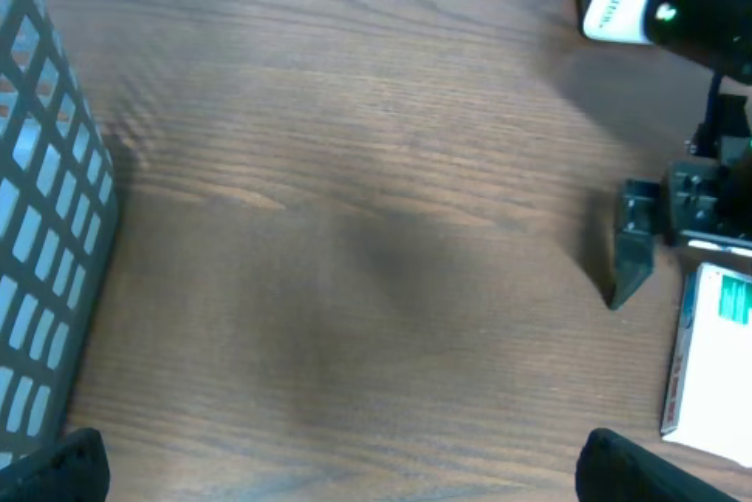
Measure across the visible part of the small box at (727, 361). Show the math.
Actual size ≈ 12.3 cm
Endpoints: (715, 454), (740, 273)
Size in the image = √((740 − 715)² + (454 − 273)²) = 183 px
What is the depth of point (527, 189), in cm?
38.8
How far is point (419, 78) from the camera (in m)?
0.43
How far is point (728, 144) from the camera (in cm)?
29.0
